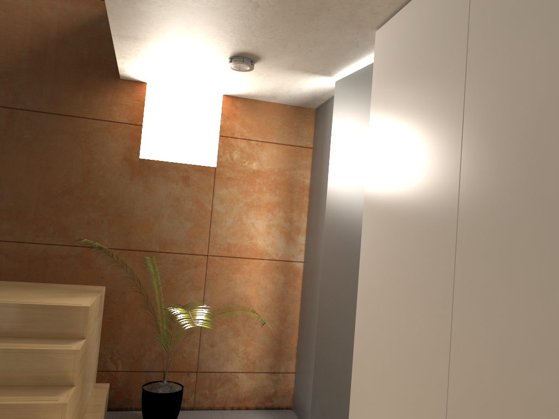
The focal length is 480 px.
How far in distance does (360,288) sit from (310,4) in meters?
1.42

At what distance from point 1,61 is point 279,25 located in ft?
7.34

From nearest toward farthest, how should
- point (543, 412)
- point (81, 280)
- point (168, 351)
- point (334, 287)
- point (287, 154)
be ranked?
point (543, 412) < point (334, 287) < point (168, 351) < point (81, 280) < point (287, 154)

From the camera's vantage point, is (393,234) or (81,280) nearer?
(393,234)

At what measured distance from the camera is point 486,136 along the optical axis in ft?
5.26

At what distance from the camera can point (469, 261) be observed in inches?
64.2

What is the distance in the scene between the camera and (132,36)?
9.54 ft

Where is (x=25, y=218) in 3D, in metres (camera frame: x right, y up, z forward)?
(-1.85, -0.07, 3.54)

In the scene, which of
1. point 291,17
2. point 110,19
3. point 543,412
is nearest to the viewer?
point 543,412

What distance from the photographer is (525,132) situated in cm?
143

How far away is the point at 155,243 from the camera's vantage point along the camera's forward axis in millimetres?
3766

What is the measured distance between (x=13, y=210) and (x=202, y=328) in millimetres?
1653

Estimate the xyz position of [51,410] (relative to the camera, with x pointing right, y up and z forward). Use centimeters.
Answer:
(-102, -90, 217)

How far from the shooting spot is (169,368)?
3754 millimetres

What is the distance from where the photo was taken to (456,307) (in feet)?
5.49

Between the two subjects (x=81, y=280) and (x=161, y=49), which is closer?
(x=161, y=49)

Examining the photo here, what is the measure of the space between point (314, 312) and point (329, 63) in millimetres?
1821

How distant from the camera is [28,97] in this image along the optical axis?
11.7 feet

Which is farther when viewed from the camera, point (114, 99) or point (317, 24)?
point (114, 99)

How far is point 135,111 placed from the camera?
12.4 ft

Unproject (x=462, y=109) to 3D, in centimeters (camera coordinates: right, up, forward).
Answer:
(66, 36, 175)

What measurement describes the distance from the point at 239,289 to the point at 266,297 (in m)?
0.24

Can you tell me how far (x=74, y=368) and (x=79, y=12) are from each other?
267 centimetres
